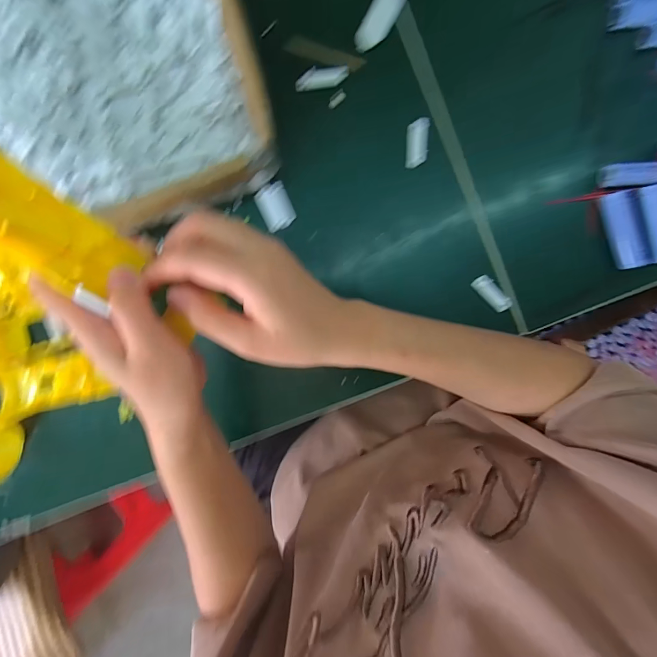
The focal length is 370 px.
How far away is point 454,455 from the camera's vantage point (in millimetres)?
307

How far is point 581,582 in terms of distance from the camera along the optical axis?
183 mm

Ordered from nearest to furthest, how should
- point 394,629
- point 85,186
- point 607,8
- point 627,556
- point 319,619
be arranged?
point 627,556 → point 394,629 → point 319,619 → point 85,186 → point 607,8

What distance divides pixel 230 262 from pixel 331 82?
0.747 feet

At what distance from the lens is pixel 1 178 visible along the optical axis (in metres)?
0.17

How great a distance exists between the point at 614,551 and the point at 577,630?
0.05 metres

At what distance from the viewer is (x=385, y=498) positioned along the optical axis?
0.969ft

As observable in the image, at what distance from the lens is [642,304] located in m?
0.79

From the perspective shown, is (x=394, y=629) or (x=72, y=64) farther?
(x=72, y=64)

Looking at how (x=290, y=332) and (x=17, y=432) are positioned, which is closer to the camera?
(x=290, y=332)

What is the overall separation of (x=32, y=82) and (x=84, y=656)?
1.78 meters

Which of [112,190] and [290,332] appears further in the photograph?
[112,190]

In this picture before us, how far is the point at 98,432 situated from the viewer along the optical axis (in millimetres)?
381

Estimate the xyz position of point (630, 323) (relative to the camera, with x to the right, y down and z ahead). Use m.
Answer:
(0.615, -0.012, 0.799)

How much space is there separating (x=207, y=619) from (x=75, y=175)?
369 mm

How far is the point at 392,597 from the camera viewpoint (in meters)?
0.23

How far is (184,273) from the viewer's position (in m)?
0.19

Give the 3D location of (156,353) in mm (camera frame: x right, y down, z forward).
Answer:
(-98, 14, 204)

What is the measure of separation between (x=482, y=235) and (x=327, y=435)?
10.12 inches

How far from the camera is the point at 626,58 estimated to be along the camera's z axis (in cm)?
32.2

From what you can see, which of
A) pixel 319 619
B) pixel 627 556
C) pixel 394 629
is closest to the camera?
pixel 627 556

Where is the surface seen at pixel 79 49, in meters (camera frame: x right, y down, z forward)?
(-0.185, -0.207, 0.255)

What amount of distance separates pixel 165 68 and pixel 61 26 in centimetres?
7.2
